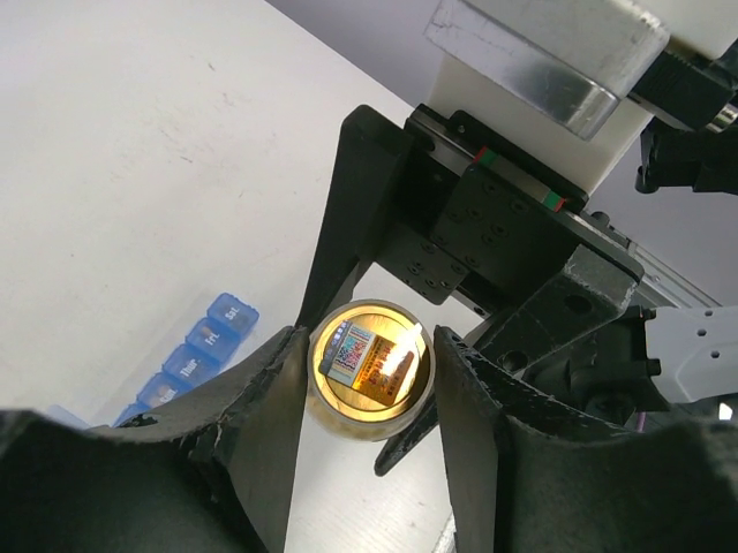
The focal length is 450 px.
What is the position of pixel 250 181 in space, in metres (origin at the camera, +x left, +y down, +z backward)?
(0.127, -0.107, -0.484)

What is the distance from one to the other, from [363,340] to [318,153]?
42.9 cm

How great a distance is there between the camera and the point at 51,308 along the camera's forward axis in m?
0.366

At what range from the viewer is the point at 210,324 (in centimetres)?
37.9

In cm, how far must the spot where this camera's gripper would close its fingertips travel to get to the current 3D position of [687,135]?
14.0

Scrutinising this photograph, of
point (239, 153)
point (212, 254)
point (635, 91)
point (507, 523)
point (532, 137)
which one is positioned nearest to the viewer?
point (507, 523)

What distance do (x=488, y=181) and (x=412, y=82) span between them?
1.868 feet

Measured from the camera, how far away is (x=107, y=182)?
1.419 ft

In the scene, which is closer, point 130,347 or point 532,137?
point 532,137

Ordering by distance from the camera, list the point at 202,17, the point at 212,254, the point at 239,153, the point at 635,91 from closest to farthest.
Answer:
the point at 635,91
the point at 212,254
the point at 239,153
the point at 202,17

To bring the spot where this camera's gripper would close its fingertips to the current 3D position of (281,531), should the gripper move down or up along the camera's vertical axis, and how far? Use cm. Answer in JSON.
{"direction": "down", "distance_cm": 4.4}

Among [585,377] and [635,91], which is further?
[585,377]

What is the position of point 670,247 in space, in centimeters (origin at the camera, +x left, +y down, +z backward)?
(-41.9, -4.7, -62.3)

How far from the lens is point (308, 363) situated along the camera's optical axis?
0.140 meters

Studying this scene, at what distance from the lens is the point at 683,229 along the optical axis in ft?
1.962

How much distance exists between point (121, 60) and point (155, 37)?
0.193 feet

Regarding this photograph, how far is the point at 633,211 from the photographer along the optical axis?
0.619 meters

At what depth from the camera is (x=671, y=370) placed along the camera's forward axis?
32.5cm

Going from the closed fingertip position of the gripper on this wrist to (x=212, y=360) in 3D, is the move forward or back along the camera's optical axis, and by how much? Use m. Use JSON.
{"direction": "forward", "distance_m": 0.218}

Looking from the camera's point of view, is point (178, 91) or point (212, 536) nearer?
point (212, 536)

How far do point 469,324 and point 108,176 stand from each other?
0.394 metres

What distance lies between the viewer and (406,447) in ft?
0.594

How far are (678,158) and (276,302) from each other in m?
0.337

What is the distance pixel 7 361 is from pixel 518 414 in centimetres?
40.2

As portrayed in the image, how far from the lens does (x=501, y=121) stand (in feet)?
0.445

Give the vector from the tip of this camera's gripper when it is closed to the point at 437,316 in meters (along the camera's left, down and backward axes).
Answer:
(-0.072, 0.019, -0.330)

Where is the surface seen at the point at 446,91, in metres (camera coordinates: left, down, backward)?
(-0.024, -0.059, -0.140)
